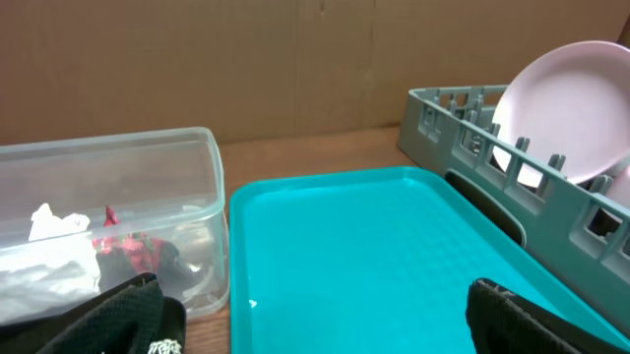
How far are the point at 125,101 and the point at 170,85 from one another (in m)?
0.078

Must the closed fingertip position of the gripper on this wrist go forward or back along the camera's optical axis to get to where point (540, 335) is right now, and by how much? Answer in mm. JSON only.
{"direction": "back", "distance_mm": 30}

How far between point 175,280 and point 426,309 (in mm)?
218

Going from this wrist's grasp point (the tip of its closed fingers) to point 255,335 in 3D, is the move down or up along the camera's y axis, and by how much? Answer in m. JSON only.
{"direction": "down", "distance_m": 0.096}

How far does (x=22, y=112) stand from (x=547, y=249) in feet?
2.394

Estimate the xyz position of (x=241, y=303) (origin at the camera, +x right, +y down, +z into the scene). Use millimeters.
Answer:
(-66, 111, 282)

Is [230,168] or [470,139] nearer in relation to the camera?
[470,139]

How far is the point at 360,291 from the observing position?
30.4cm

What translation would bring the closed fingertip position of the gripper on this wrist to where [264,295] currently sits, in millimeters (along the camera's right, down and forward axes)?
(-47, 76, 203)

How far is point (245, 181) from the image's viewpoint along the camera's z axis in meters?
0.482

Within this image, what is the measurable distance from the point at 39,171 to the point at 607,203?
55.3cm

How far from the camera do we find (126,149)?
14.23 inches

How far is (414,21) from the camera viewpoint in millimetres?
590

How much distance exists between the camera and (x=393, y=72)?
62.6cm

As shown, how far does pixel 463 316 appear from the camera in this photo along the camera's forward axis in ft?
0.919

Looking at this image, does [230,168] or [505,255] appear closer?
[505,255]

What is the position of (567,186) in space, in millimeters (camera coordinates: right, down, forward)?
(240, 8, 302)

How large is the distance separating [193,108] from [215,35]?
0.417 ft

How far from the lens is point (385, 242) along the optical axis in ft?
1.193

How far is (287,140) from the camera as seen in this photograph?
0.616m

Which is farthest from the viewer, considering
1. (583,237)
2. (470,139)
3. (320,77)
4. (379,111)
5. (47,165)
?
(379,111)

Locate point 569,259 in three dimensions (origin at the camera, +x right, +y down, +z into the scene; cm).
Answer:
(24.3, 7.8, 30.3)

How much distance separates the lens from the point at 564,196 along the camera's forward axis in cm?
30.4

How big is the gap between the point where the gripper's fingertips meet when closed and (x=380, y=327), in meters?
0.206

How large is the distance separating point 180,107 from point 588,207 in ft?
1.852

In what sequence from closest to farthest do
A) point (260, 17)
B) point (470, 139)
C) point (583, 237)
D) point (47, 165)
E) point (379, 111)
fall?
point (583, 237) → point (47, 165) → point (470, 139) → point (260, 17) → point (379, 111)

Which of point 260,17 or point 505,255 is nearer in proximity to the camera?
point 505,255
